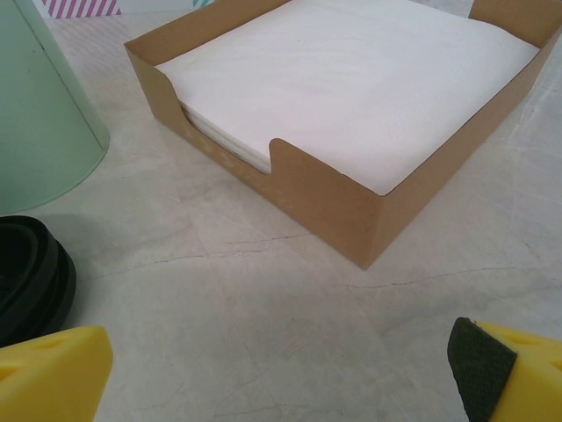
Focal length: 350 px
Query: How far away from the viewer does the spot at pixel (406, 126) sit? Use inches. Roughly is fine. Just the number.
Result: 7
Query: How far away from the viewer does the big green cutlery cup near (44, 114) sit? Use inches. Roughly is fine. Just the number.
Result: 8
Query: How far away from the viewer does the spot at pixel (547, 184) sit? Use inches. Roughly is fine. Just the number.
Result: 8
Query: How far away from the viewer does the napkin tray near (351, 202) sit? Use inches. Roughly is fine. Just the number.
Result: 6
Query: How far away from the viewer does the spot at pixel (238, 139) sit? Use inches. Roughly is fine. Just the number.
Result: 8
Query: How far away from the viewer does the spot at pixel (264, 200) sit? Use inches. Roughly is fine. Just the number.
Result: 8
